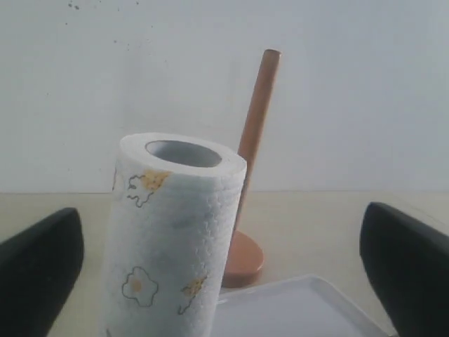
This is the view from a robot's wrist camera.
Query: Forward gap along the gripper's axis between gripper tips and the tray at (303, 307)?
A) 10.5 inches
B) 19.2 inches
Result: A
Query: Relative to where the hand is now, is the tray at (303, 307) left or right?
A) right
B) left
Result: A
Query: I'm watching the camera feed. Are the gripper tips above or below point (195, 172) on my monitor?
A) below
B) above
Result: A
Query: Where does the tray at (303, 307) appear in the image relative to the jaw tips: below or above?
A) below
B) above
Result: A
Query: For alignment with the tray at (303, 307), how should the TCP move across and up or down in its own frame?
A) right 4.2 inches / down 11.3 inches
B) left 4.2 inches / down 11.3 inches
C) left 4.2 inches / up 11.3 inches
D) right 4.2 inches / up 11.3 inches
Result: A
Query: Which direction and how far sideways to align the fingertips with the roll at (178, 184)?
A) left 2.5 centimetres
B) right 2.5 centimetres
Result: A
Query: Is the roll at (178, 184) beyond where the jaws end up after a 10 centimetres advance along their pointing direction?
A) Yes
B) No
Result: B
